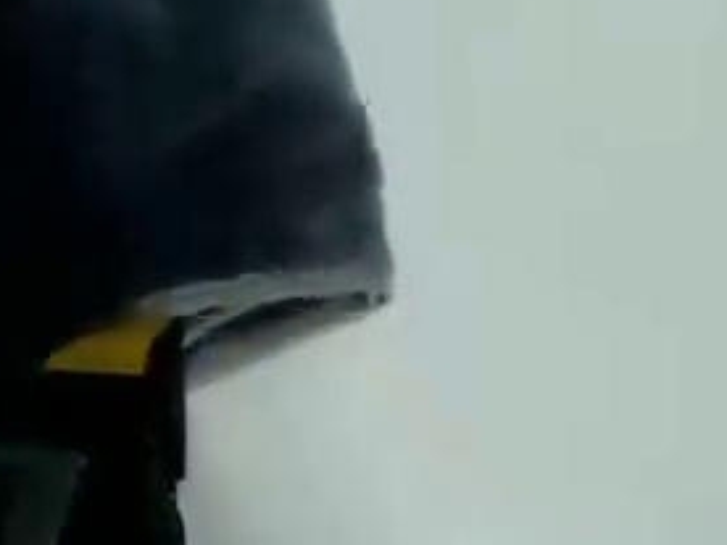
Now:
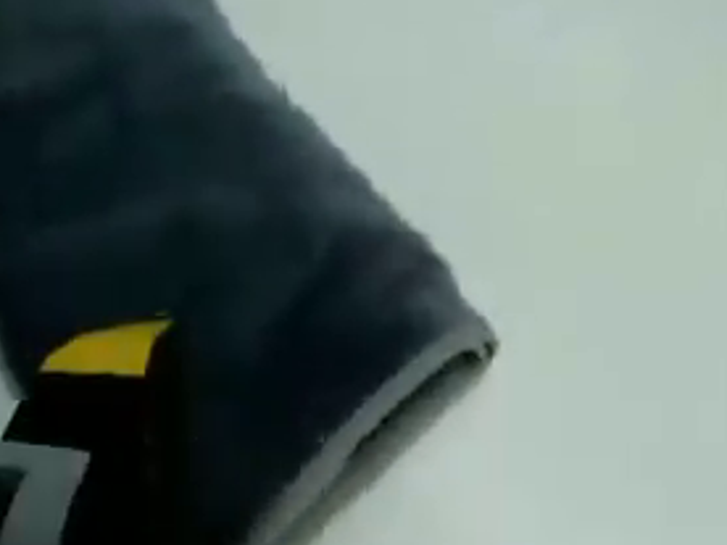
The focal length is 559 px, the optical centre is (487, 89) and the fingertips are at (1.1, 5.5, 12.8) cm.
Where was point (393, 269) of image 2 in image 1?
[313, 152]
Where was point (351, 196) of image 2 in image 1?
[302, 36]
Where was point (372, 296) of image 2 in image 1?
[271, 173]
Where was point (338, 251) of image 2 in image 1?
[260, 104]
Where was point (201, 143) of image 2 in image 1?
out of view
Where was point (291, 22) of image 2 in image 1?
out of view
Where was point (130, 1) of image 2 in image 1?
out of view
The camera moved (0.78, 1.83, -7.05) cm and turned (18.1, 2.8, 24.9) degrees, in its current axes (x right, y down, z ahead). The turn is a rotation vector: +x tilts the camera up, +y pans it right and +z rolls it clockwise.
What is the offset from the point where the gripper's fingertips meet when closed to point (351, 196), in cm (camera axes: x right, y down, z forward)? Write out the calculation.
Same point in image 1: (302, 36)
Lens distortion: small
Without the rotation = (302, 36) rotated by (-18.1, -2.8, -24.9) degrees = (297, 306)
Shift in y = 306 − 196 = 110 px
Pixels from centre = 306 − 89 = 217 px
Depth = (focal length × move down − pixels from centre × move ahead) ÷ shift = (559 × 1.83 − 217 × (-7.05)) ÷ 110 = (1022.97 − (-1529.85)) ÷ 110 = 2552.82 ÷ 110 = 23.2 cm
Right of the camera ≈ -5.8 cm
Down from the camera ≈ 4.6 cm
From the fingertips = (right, down, depth) − fingertips = (-5.8, 4.6, 23.2) − (1.1, 5.5, 12.8) = (-6.9, -0.9, 10.4) cm
Between the fingers? no
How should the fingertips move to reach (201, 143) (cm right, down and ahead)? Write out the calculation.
Same point in image 1: out of view, so can't triangulate
Depth by eye ≈ 20.8 cm
Right of the camera ≈ -11.8 cm
Down from the camera ≈ 2.2 cm
From the fingertips = (right, down, depth) − fingertips = (-11.8, 2.2, 20.8) − (1.1, 5.5, 12.8) = (-12.9, -3.3, 8.0) cm
Between the fingers? no
